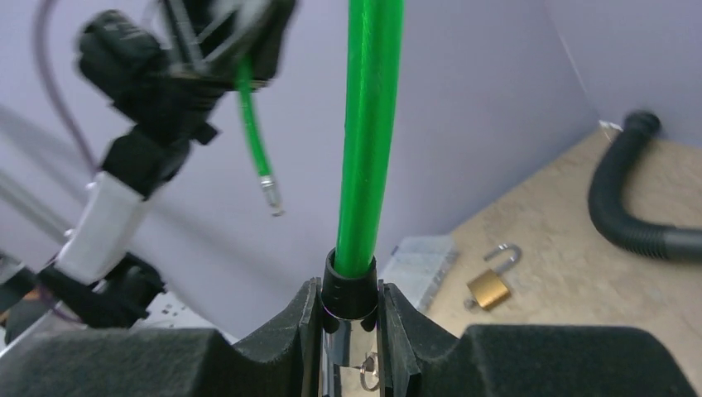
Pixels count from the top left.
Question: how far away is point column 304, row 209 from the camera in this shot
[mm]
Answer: ~801 mm

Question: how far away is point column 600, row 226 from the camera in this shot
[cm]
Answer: ~51.9 cm

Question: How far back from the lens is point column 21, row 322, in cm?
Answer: ~99.6 cm

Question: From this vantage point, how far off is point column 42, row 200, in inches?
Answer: ~31.3 in

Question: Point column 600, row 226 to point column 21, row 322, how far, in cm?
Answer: ~141.2 cm

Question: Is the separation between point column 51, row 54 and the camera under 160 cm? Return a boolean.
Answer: true

